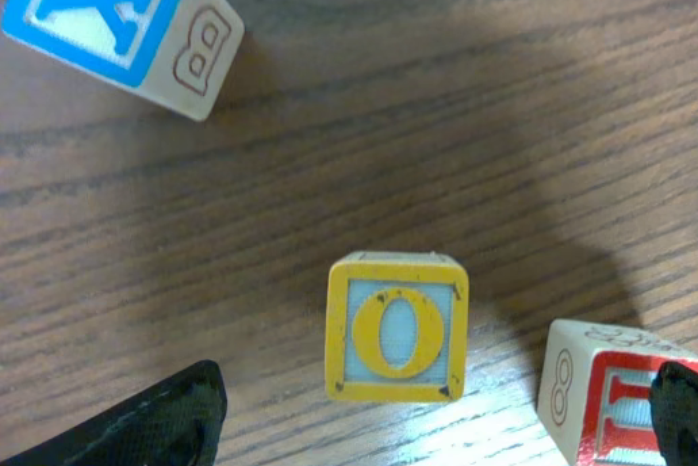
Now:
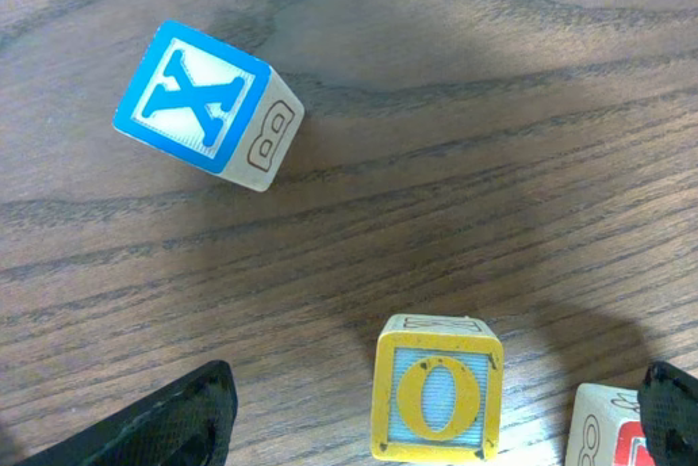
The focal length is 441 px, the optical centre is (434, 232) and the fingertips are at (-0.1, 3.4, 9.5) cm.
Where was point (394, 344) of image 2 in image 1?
[348, 276]
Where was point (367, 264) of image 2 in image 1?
[322, 199]
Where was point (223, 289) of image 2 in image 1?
[162, 230]
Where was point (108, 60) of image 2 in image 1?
out of view
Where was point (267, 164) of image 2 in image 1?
[202, 86]
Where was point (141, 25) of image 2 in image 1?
out of view
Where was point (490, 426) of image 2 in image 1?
[455, 360]
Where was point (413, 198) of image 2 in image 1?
[370, 125]
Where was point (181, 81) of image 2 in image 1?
out of view
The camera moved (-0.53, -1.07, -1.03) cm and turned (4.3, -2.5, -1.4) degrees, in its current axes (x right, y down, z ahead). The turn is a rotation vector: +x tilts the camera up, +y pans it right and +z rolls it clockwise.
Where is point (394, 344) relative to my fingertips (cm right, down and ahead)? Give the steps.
Same point in image 1: (348, 276)
Lens distortion: small
Without the rotation = (348, 276) rotated by (-4.3, 2.5, 1.4) degrees = (366, 307)
Shift in y = 307 − 344 = -37 px
Pixels from centre = 307 − 232 = 75 px
Depth = (focal length × move down − pixels from centre × move ahead) / shift = (441 × (-1.07) − 75 × (-1.03)) / (-37) = (-471.87 − (-77.25)) / (-37) = -394.62 / (-37) = 10.7 cm
Right of the camera = (x − centre x) × depth / focal length = (394 − 434) × 10.7 / 441 = -1.0 cm
Down from the camera = (y − centre y) × depth / focal length = (344 − 232) × 10.7 / 441 = 2.7 cm
From the fingertips = (right, down, depth) − fingertips = (-1.0, 2.7, 10.7) − (-0.1, 3.4, 9.5) = (-0.9, -0.7, 1.2) cm
Would closing now pinch that exact spot? maybe
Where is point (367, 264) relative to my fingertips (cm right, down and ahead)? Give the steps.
Same point in image 1: (322, 199)
Lens distortion: small
Without the rotation = (322, 199) rotated by (-4.3, 2.5, 1.4) degrees = (343, 230)
Shift in y = 230 − 264 = -34 px
Pixels from centre = 230 − 232 = -2 px
Depth = (focal length × move down − pixels from centre × move ahead) / shift = (441 × (-1.07) − (-2) × (-1.03)) / (-34) = (-471.87 − 2.06) / (-34) = -473.93 / (-34) = 13.9 cm
Right of the camera = (x − centre x) × depth / focal length = (367 − 434) × 13.9 / 441 = -2.1 cm
Down from the camera = (y − centre y) × depth / focal length = (264 − 232) × 13.9 / 441 = 1.0 cm
From the fingertips = (right, down, depth) − fingertips = (-2.1, 1.0, 13.9) − (-0.1, 3.4, 9.5) = (-2.0, -2.4, 4.4) cm
Would closing now pinch that exact spot? no
